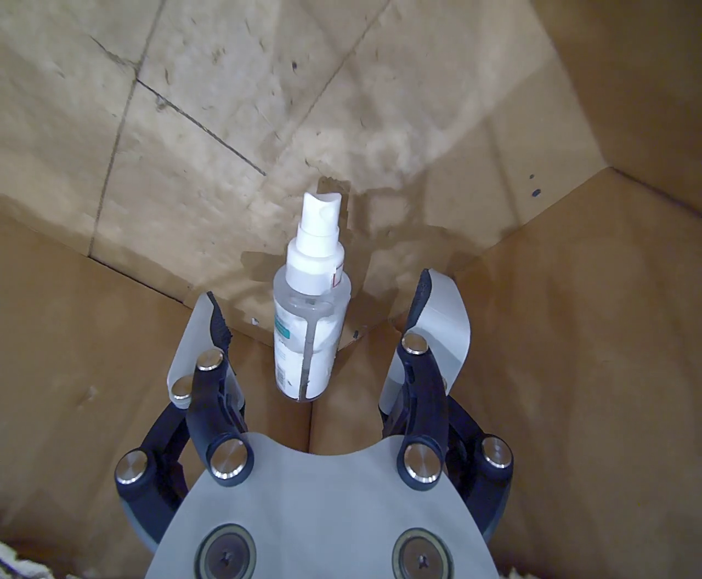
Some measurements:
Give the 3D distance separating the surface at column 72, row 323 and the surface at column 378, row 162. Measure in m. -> ~0.176 m.
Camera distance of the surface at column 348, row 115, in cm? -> ~10.7 cm.
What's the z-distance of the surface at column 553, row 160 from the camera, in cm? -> ~11.5 cm.
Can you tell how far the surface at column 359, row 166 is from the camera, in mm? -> ~121 mm.
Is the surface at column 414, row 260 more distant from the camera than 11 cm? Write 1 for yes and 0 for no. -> 1
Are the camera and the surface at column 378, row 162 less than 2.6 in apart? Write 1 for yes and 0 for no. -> 0
